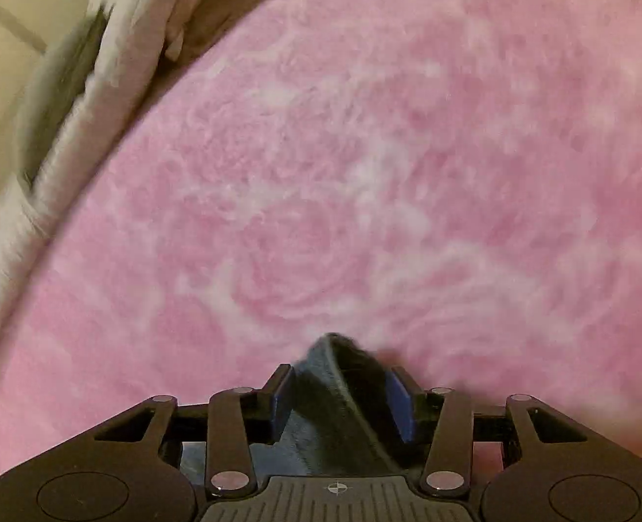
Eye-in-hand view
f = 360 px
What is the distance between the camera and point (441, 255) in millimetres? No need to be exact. 215 mm
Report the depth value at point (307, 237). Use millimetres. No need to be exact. 274 mm
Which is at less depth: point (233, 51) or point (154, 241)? point (154, 241)
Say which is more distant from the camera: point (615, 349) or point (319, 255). point (319, 255)
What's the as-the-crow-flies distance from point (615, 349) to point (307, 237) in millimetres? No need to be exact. 220 mm
